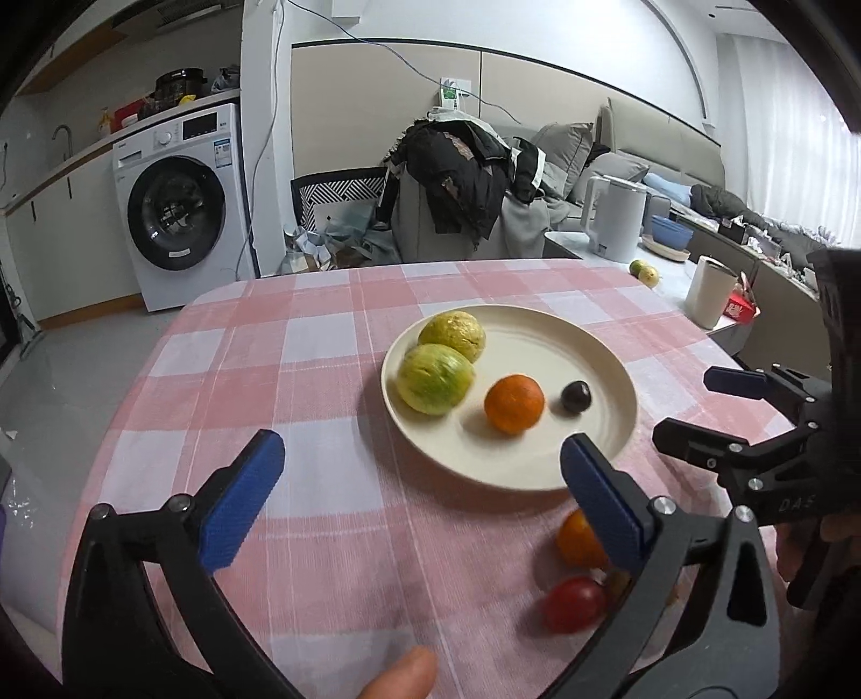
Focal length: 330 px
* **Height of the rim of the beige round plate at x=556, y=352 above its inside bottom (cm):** 2.1
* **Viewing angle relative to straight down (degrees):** 53
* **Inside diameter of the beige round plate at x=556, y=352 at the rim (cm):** 18.8
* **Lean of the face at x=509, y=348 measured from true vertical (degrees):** 84
